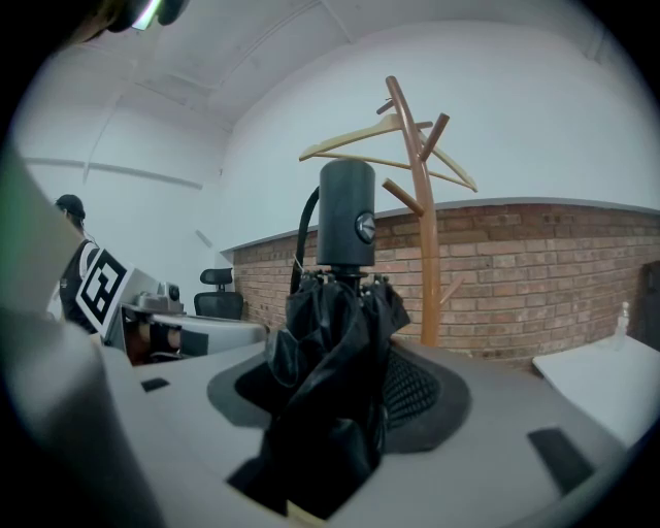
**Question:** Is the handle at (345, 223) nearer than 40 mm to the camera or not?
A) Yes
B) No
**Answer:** B

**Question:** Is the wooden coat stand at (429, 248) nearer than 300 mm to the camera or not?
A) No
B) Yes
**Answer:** B

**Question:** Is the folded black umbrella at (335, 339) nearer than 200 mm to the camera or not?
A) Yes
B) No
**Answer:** A

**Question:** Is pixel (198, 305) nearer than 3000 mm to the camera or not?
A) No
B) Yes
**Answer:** B

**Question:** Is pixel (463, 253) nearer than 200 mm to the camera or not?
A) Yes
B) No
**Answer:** B

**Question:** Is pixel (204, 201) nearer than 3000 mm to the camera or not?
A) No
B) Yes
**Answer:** B

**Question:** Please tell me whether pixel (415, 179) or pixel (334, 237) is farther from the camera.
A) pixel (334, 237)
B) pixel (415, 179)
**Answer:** B

